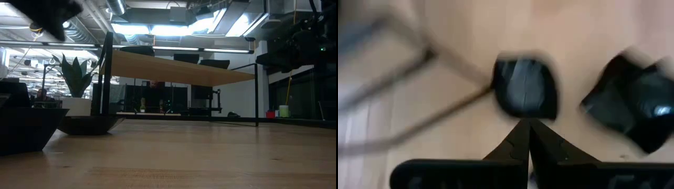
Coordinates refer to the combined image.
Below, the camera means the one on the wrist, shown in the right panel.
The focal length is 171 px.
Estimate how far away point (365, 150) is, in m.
0.280
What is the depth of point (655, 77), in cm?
18.6
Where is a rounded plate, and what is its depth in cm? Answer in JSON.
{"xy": [525, 87], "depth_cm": 22.7}
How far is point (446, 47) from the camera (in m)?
0.284
